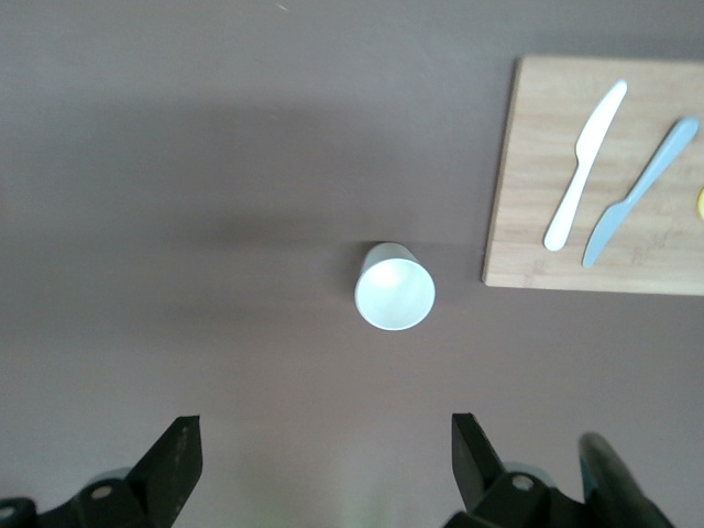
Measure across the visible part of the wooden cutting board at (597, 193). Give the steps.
Real size ~ 24.0 cm
Edges: (593, 289), (603, 59)
Size in the image = sqrt((603 - 593)**2 + (289 - 59)**2) = 230 px
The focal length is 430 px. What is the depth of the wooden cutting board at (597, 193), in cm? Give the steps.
Distance from the camera = focal length * real size / size in the image = 430 * 24.0 / 230 = 44.9 cm
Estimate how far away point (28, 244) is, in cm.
47.5
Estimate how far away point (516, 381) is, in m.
0.543
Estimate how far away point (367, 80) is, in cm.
41.5
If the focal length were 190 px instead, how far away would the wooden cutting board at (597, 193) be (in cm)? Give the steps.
Distance from the camera = focal length * real size / size in the image = 190 * 24.0 / 230 = 19.8 cm
